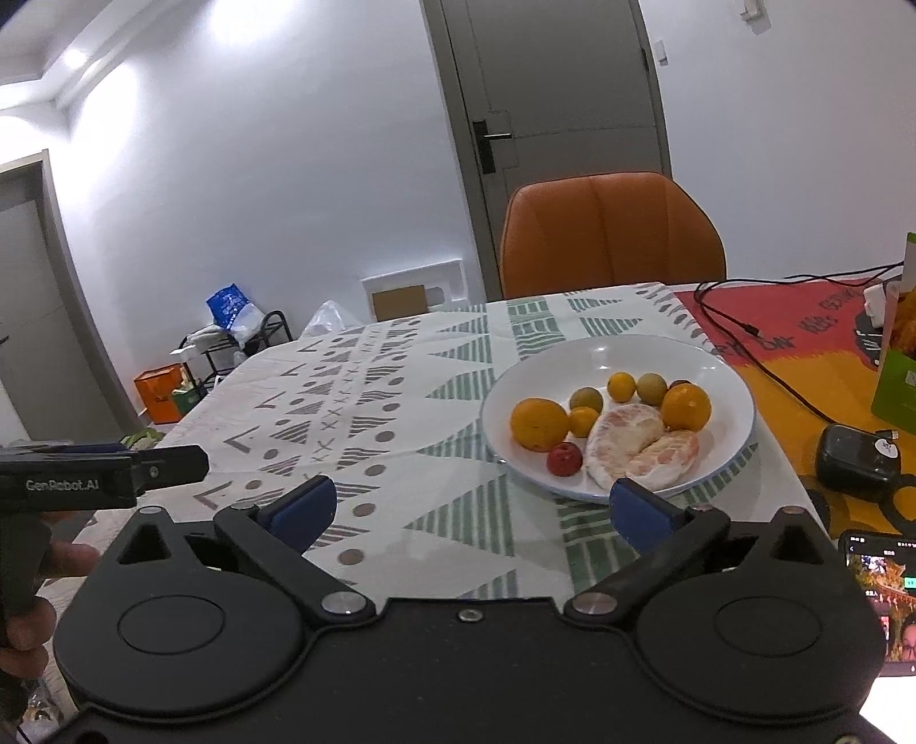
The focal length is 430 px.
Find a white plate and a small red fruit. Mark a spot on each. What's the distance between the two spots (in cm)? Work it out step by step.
White plate: pixel (723, 370), depth ≈ 27.9 cm
Small red fruit: pixel (564, 459), depth ≈ 26.0 cm
Offset in the image plane ≈ 14.3 cm
Depth offset = 27.9 - 26.0 = 1.9 cm
Total distance = √(offset in the image plane² + depth offset²) = √(14.3² + 1.9²) = 14.4 cm
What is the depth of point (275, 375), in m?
0.543
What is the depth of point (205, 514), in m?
0.304
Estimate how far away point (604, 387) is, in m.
0.333
